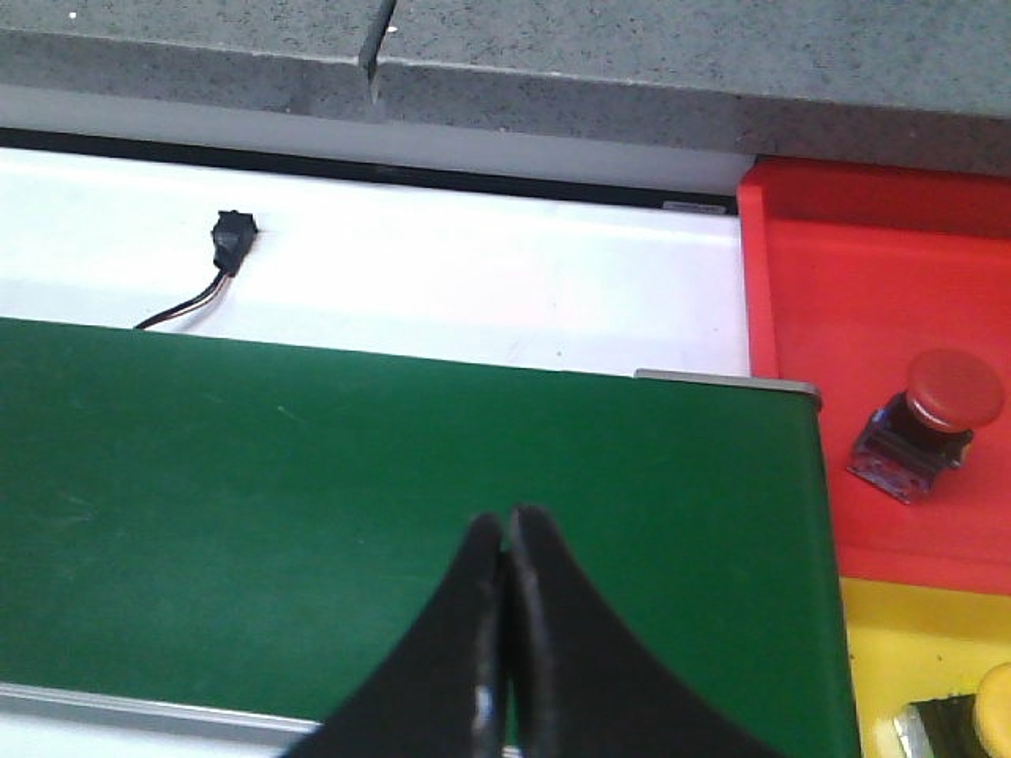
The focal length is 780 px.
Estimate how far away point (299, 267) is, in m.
0.458
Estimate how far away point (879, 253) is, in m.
0.468
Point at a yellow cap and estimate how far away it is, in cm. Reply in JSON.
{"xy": [991, 714], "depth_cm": 25.6}
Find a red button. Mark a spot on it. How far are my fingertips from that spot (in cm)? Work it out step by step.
Where the fingertips would meet: at (520, 574), depth ~ 11.7 cm
Red button: at (956, 394), depth ~ 32.4 cm
Ahead = object depth - fingertip depth = 32.4 - 11.7 = 20.7 cm
Right of the fingertips ~ 18.5 cm
Down from the fingertips ~ -1.8 cm
Distance = sqrt(ahead**2 + right**2 + down**2) = sqrt(20.7**2 + 18.5**2 + (-1.8)**2) = 27.8 cm
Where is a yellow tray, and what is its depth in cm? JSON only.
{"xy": [924, 643], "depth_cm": 34.0}
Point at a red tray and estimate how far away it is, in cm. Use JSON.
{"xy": [875, 267], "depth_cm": 46.3}
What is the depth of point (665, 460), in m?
0.315
